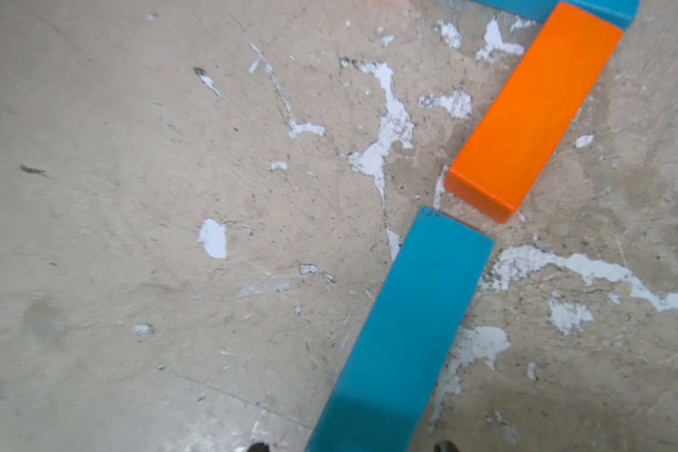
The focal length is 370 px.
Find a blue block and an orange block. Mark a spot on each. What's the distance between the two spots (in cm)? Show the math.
Blue block: pixel (382, 392), depth: about 12.2 cm
Orange block: pixel (510, 147), depth: about 14.1 cm
Gap in the image plane: about 9.5 cm
Depth gap = 14.1 - 12.2 = 1.9 cm
Straight-line distance = sqrt(gap in the image plane^2 + depth gap^2) = sqrt(9.5^2 + 1.9^2) = 9.7 cm
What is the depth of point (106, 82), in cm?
17.8
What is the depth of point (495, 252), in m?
0.146
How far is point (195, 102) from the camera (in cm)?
17.2
